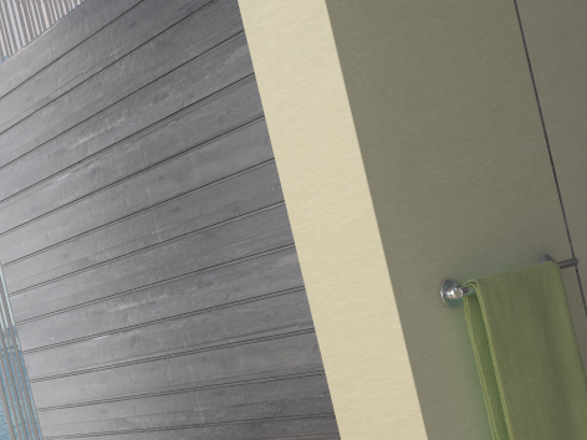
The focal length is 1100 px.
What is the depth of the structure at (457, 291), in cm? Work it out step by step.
Opposite edges: (441, 299), (572, 255)
True span ≈ 22.2 cm
Apparent span = √((572 − 441)² + (299 − 255)²) = 138 px
Distance = focal length × true span / apparent span = 1100 × 22.2 / 138 = 177.0 cm
